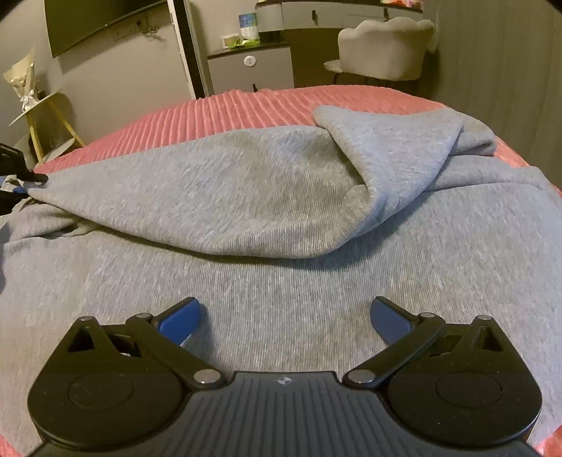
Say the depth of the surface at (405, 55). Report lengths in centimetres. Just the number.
84.5
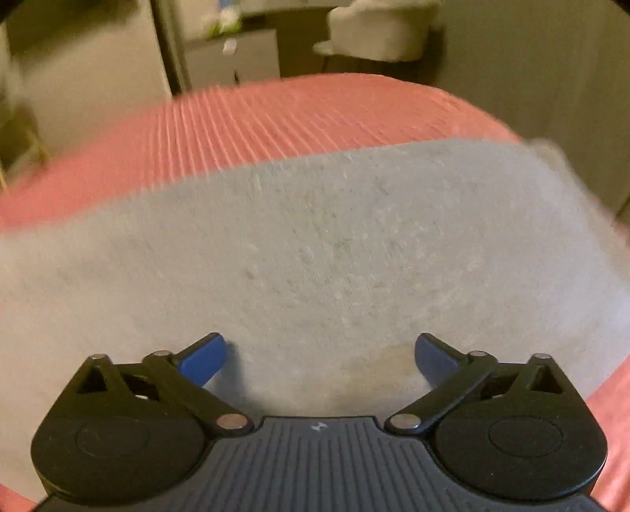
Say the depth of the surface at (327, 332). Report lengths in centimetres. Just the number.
15.1
